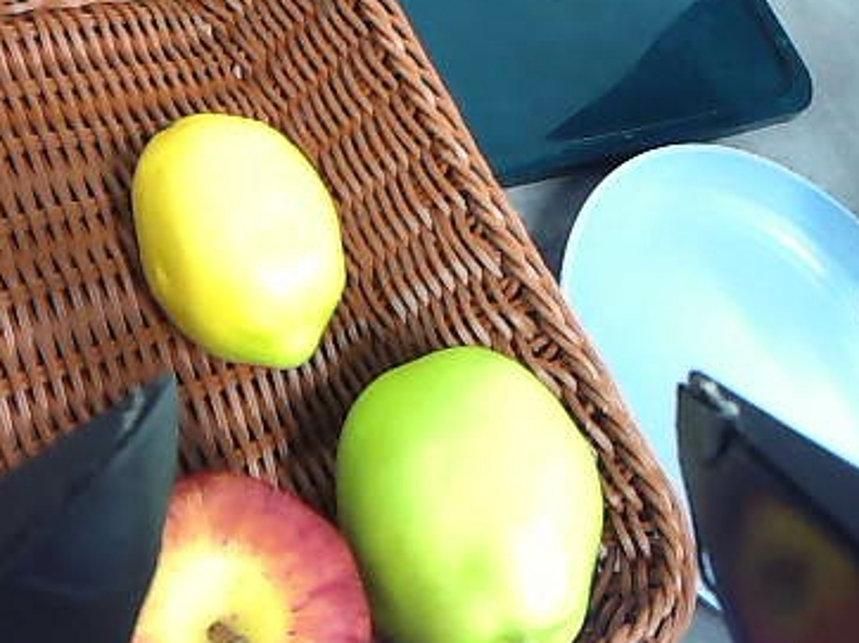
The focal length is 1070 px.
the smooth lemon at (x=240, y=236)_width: 5.7 cm
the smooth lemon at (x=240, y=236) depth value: 29.0 cm
